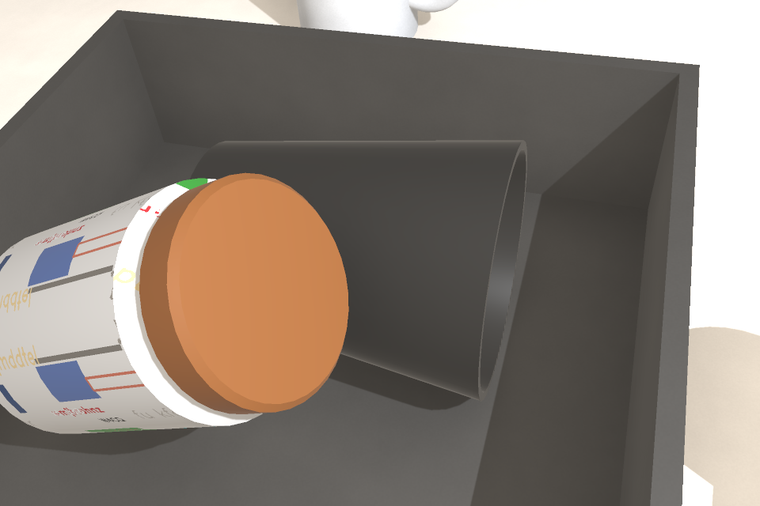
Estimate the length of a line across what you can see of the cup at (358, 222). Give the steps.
Physical size ≈ 7.5 cm
Edge pixels: (358, 140), (359, 358)
Apparent size = √((359 − 358)² + (358 − 140)²) = 218 px
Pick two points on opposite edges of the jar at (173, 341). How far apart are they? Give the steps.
Physical size ≈ 6.4 cm
Edge pixels: (165, 187), (178, 427)
Apparent size = √((178 − 165)² + (427 − 187)²) = 240 px
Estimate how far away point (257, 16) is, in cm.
51.2
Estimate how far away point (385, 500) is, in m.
0.273
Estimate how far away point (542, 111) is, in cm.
34.1
